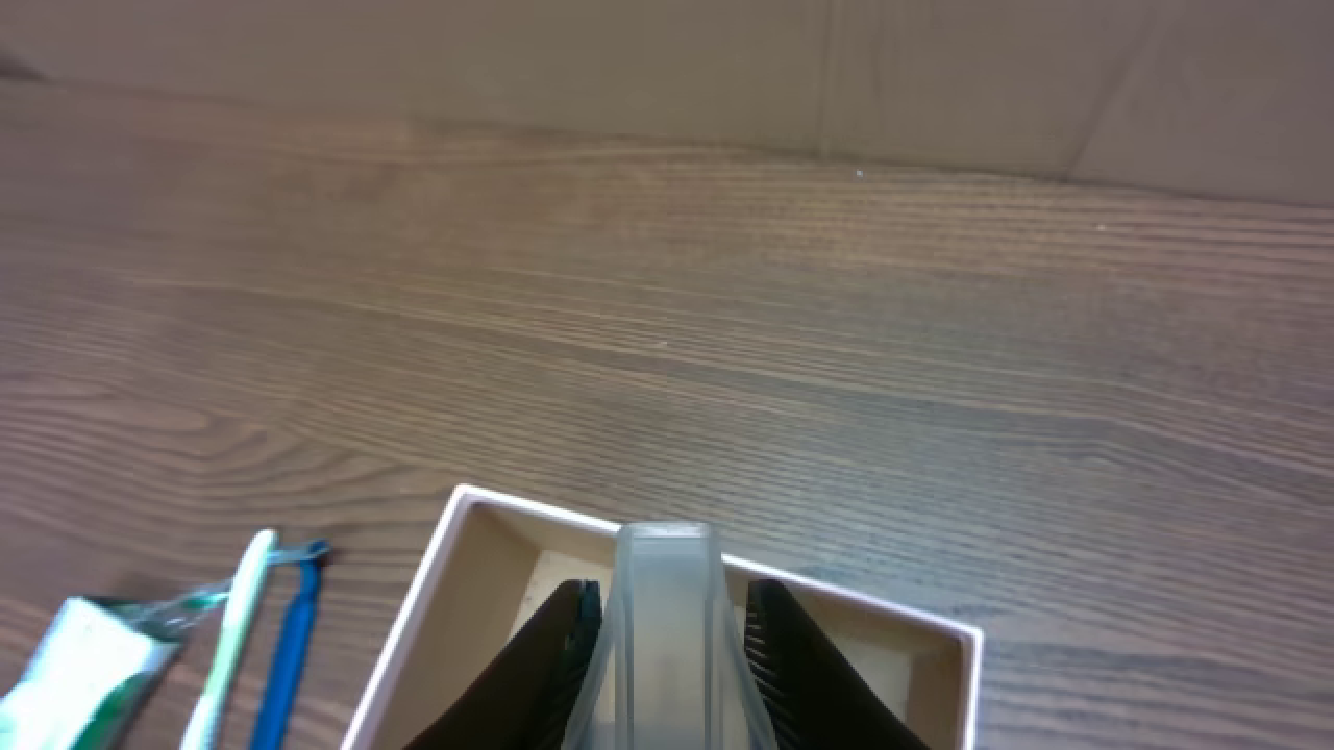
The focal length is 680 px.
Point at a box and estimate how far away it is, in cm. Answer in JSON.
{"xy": [511, 542], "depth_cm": 30.0}
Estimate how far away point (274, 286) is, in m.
0.446
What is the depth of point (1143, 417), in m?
0.329
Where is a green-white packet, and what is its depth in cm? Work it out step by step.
Position in the image: (113, 638)
Edge pixels: (55, 621), (147, 692)
Size in the image = √((147 - 55)² + (692 - 621)²) = 116 px
Physical size ≈ 5.9 cm
Depth = focal length · physical size / size in the image = 680 · 5.9 / 116 = 34.6 cm
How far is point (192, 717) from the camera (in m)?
0.326
